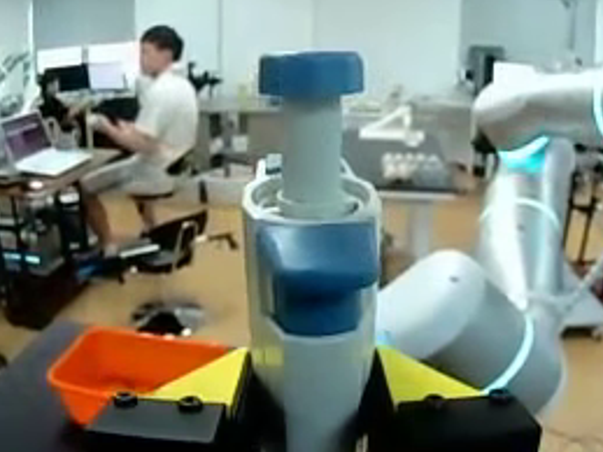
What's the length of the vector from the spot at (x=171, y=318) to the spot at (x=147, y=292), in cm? 38.5 centimetres
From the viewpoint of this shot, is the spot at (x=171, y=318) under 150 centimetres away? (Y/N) N
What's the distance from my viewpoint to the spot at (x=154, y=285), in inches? 105.5 inches
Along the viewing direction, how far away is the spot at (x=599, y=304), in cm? 215.1 centimetres
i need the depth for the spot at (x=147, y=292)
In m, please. 2.620 metres
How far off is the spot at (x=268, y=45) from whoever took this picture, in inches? 200.5 inches
